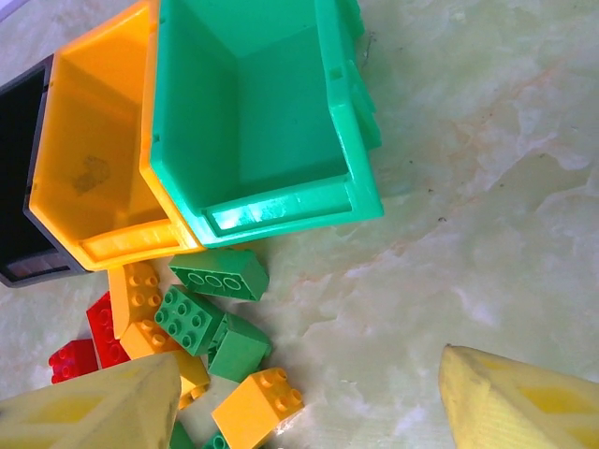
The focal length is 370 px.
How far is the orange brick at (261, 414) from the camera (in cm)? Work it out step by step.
Physical size ≈ 3.2 cm
Edges: (237, 388), (275, 429)
Size in pixels = √((275 - 237)² + (429 - 388)²) = 56 px
Depth = focal length · physical size / size in pixels = 370 · 3.2 / 56 = 21.1 cm
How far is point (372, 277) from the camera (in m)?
0.227
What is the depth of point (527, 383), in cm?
7.0
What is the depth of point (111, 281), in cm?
28.7
